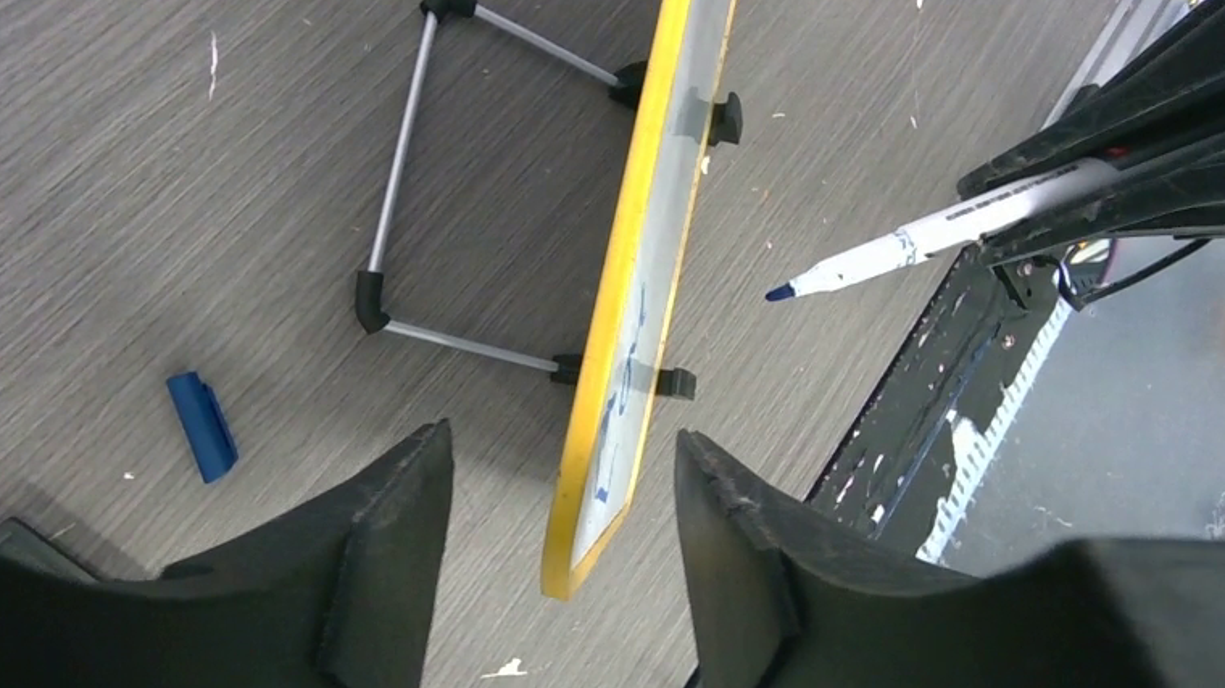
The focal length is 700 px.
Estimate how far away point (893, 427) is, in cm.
46.3
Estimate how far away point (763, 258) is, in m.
0.404
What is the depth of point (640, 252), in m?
0.152
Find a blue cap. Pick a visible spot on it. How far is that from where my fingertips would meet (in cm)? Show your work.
Where the fingertips would meet: at (560, 441), depth ≈ 14.9 cm
Blue cap: at (200, 426), depth ≈ 26.0 cm
Ahead = object depth - fingertip depth = 26.0 - 14.9 = 11.1 cm
Right of the fingertips ≈ -13.7 cm
Down from the fingertips ≈ 0.8 cm
Total distance = √(ahead² + right² + down²) = √(11.1² + (-13.7)² + 0.8²) = 17.7 cm
